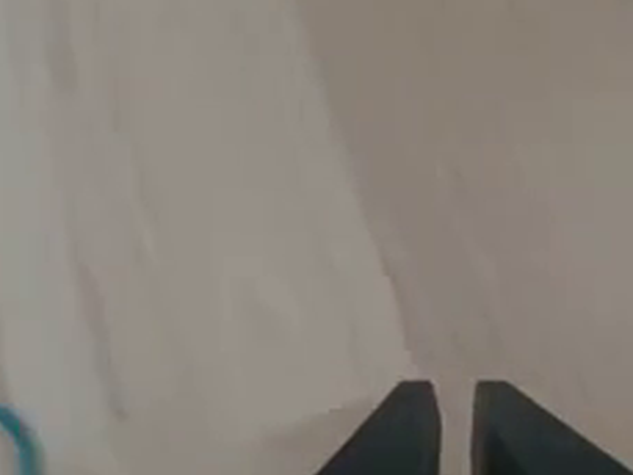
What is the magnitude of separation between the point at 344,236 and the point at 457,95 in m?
0.039

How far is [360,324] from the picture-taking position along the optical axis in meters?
0.187

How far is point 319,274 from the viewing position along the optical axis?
0.632ft

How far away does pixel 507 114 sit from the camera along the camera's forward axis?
0.189 m

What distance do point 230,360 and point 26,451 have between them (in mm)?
53

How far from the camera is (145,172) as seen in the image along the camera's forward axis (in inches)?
8.36

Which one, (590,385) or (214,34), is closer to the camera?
(590,385)

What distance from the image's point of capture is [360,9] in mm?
206

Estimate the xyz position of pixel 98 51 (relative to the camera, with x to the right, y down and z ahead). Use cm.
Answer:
(-5.3, -4.5, 22.5)

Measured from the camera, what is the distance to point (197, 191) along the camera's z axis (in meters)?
0.207

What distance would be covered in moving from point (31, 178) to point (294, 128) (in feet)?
0.220

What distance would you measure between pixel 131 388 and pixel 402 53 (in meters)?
0.095

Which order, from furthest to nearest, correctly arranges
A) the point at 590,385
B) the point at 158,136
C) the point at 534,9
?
the point at 158,136 → the point at 534,9 → the point at 590,385

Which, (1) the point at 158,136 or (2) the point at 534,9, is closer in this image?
(2) the point at 534,9

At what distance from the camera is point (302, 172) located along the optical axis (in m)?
0.200

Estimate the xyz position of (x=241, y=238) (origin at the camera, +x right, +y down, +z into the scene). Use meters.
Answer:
(-0.016, 0.001, 0.200)

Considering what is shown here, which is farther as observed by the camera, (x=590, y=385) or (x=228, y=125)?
(x=228, y=125)

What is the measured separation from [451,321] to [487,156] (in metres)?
0.036

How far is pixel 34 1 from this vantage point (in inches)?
9.27

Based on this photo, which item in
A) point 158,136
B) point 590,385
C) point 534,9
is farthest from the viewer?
point 158,136

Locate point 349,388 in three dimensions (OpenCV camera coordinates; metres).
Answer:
(0.007, 0.031, 0.184)

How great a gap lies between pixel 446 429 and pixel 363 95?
75mm

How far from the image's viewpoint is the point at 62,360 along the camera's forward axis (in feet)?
0.678
